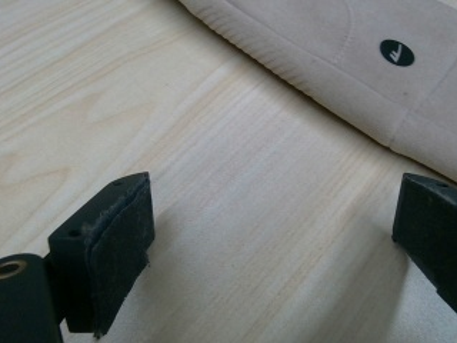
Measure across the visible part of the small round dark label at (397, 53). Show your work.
Real size ≈ 1.4 cm
Endpoints: (381, 48), (414, 59)
Size in the image = √((414 - 381)² + (59 - 48)²) = 35 px
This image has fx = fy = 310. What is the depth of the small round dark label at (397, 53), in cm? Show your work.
Depth = focal length × real size / size in the image = 310 × 1.4 / 35 = 12.4 cm
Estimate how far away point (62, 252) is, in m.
0.061
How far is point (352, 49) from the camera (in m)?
0.126
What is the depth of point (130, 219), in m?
0.077
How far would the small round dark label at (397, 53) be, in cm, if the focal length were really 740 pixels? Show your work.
Depth = focal length × real size / size in the image = 740 × 1.4 / 35 = 29.6 cm
